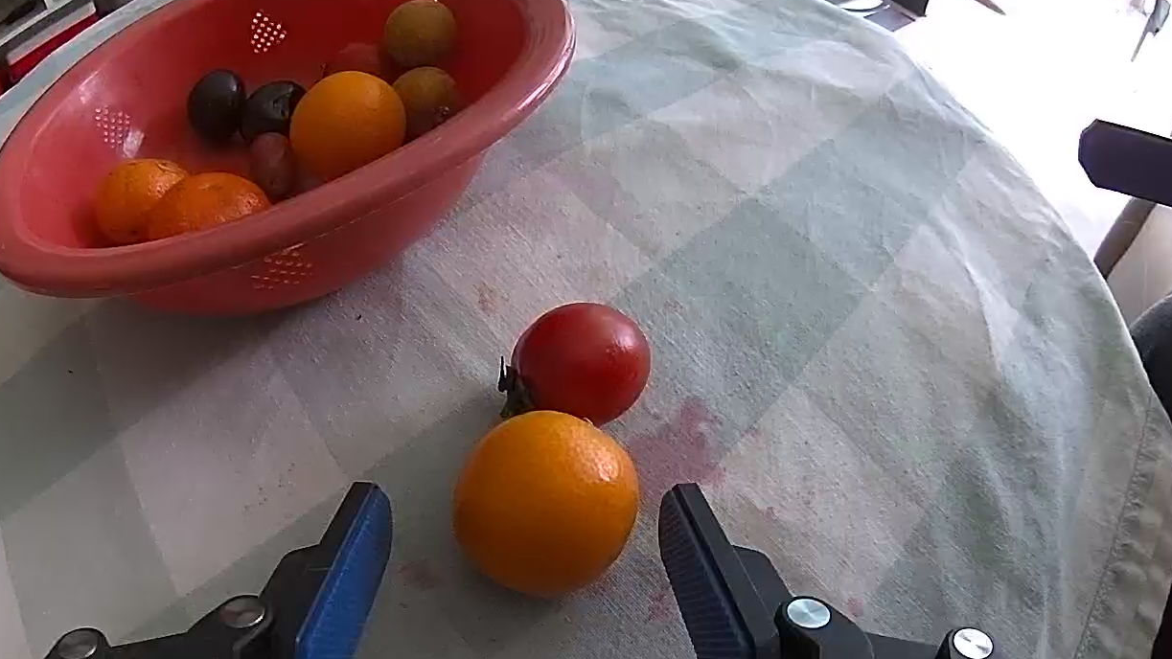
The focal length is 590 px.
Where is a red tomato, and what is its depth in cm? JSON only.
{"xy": [583, 361], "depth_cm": 12.6}
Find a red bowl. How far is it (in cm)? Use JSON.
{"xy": [159, 270], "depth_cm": 9.6}
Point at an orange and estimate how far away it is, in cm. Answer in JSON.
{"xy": [547, 502], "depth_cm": 10.3}
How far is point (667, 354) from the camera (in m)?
0.16
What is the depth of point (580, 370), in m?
0.12
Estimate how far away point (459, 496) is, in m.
0.11
